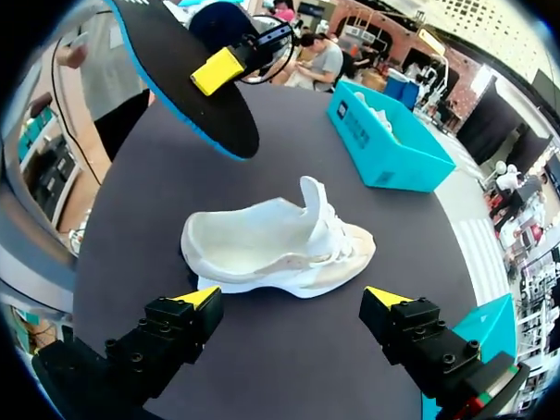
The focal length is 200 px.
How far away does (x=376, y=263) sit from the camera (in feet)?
1.080

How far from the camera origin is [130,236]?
27.3cm

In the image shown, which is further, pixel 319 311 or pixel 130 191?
pixel 130 191

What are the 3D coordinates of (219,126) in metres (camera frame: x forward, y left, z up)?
(0.121, 0.042, 0.057)

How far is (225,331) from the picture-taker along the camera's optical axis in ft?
0.746

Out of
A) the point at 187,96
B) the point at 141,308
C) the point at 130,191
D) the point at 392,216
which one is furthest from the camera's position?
the point at 392,216

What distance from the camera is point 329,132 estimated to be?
55.3cm

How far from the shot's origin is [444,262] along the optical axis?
360 millimetres

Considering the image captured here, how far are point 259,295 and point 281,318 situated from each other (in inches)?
1.87

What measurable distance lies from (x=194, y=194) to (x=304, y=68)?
180.6 centimetres

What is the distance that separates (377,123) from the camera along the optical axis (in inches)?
14.89

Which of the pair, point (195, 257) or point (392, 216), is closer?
point (195, 257)

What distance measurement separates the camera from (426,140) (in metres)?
0.498

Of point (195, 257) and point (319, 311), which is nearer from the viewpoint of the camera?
point (195, 257)

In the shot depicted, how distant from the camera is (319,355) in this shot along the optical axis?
225 mm

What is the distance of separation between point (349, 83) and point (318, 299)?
25.62 inches

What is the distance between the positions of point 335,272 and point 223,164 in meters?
0.309

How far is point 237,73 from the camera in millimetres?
125

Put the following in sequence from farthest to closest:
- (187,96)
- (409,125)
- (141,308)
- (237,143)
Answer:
(409,125), (141,308), (237,143), (187,96)

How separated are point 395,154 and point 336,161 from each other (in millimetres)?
158

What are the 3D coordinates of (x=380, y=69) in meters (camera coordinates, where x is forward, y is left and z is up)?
(4.102, -2.875, 4.239)

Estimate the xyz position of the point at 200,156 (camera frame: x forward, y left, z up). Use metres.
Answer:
(0.403, 0.180, 0.120)

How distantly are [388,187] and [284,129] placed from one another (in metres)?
0.320
